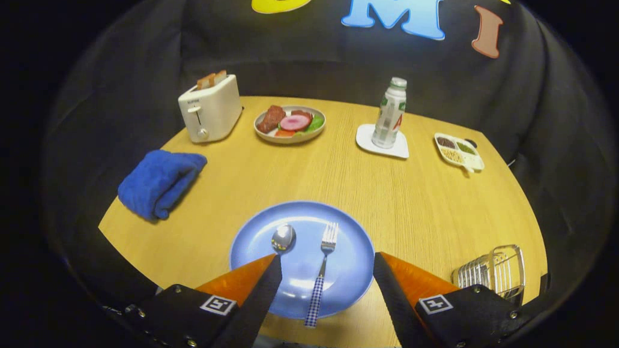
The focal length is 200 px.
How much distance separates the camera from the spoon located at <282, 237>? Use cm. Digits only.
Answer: 27.4
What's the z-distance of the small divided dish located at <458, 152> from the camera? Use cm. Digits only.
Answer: 43.6
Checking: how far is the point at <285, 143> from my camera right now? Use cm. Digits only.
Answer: 47.9
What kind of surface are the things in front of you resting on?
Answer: They are on a light wood-coloured table.
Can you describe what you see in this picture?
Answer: I see my gripper over a blue plate with a spoon and a fork on it, with a white toaster, a blue cloth, a plate of food, a bottle, a small divided dish and a wire rack around it.
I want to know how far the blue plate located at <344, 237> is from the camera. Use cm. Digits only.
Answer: 28.2
